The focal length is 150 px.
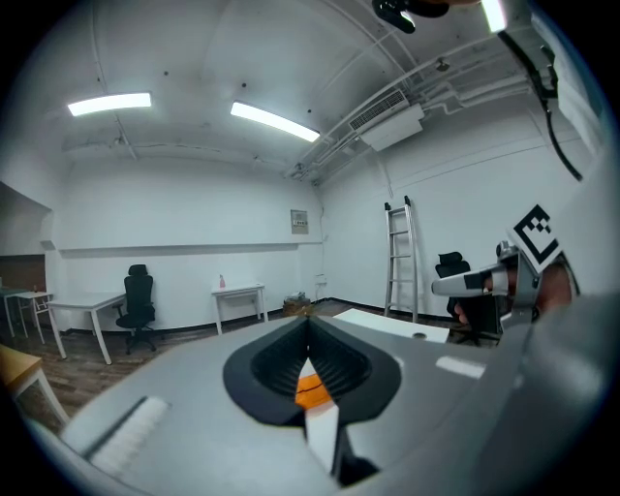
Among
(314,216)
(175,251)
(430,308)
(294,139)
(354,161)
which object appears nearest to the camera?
(430,308)

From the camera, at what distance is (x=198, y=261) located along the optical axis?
6.287 feet

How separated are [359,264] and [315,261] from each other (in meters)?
0.968

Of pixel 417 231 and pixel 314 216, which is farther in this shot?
pixel 314 216

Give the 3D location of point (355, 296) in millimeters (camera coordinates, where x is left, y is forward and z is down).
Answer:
(-908, 2559, 919)

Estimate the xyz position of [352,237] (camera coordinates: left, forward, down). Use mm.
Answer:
(-840, 2594, -184)

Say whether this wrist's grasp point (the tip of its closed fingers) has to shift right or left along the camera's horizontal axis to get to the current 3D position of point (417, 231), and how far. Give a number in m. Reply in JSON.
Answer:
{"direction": "right", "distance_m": 1.509}

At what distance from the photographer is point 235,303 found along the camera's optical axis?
85.75 inches

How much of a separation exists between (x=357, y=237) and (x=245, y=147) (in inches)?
96.76

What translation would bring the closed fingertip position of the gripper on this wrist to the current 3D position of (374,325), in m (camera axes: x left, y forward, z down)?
(-0.320, 0.505, 0.325)

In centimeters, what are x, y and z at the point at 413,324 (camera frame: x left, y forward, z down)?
(-50.3, 54.9, 36.0)

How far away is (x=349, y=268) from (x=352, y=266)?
80 millimetres

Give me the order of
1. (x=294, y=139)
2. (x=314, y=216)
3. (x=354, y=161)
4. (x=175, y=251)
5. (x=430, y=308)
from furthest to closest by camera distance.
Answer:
(x=314, y=216) → (x=354, y=161) → (x=294, y=139) → (x=175, y=251) → (x=430, y=308)

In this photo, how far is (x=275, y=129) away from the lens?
1.837 metres

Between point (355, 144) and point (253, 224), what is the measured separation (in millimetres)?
2363

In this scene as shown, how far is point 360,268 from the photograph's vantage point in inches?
96.78

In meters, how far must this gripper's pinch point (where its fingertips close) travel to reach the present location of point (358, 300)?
2.730

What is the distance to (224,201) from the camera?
2.134 metres

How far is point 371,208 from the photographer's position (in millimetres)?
2266

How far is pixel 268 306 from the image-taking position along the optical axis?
8.114ft

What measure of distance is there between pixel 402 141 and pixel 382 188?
82.8 centimetres

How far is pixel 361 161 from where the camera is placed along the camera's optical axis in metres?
2.317

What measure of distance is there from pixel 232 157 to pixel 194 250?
1.651m

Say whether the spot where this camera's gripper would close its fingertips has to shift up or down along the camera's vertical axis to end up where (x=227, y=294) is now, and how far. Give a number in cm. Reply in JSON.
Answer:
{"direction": "down", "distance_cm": 59.5}

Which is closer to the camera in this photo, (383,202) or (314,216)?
(383,202)

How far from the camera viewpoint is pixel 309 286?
9.691ft

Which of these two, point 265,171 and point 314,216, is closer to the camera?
point 265,171
